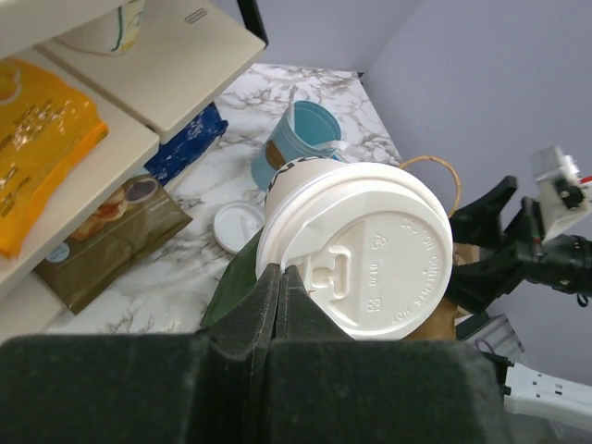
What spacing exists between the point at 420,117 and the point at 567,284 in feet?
2.20

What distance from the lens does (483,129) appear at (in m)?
0.81

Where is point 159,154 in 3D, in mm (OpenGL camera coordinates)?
(-210, 109, -546)

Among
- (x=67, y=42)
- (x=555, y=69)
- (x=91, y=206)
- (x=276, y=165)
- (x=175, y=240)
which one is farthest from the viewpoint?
(x=555, y=69)

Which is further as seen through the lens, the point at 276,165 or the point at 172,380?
the point at 276,165

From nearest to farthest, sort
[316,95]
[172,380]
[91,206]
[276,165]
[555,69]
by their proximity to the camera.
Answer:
[172,380] → [91,206] → [276,165] → [555,69] → [316,95]

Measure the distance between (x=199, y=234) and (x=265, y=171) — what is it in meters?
0.16

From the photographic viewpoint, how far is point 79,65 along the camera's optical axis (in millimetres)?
351

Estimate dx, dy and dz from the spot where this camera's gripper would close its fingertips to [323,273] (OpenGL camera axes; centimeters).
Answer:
(1.7, -0.1, -0.3)

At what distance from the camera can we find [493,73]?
77.2 cm

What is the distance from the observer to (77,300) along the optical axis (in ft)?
1.42

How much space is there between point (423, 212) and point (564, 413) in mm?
557

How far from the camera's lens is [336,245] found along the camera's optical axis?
0.15m

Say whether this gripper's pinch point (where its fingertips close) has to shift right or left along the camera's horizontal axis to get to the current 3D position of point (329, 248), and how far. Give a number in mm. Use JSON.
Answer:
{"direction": "right", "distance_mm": 19}

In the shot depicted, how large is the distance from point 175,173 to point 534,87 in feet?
2.33

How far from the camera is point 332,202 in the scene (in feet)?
0.45

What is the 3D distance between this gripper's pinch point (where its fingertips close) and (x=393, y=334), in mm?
62

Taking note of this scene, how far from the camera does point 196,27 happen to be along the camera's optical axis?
454mm

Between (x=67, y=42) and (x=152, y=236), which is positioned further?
(x=152, y=236)

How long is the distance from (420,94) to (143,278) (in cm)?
78.8

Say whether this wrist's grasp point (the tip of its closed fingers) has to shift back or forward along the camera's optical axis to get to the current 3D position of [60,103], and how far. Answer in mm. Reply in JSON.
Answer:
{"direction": "forward", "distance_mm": 112}

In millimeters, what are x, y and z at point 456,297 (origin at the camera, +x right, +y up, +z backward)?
(170, -77, -389)

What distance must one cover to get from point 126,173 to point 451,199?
0.79 metres

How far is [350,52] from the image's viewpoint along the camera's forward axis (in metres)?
0.94

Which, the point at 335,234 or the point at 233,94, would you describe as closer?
the point at 335,234

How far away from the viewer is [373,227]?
0.15 meters

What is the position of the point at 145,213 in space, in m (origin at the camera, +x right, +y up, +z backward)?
(-0.209, 0.018, -0.494)
